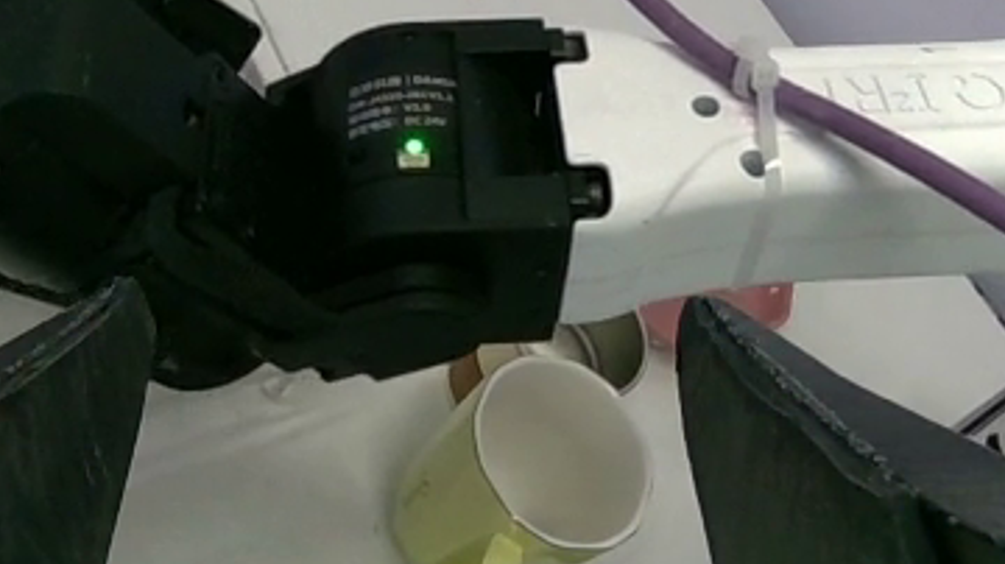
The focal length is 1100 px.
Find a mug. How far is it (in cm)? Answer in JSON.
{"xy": [529, 484], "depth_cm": 48.0}
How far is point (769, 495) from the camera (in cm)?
10.7
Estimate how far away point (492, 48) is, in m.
0.276
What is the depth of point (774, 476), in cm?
10.5
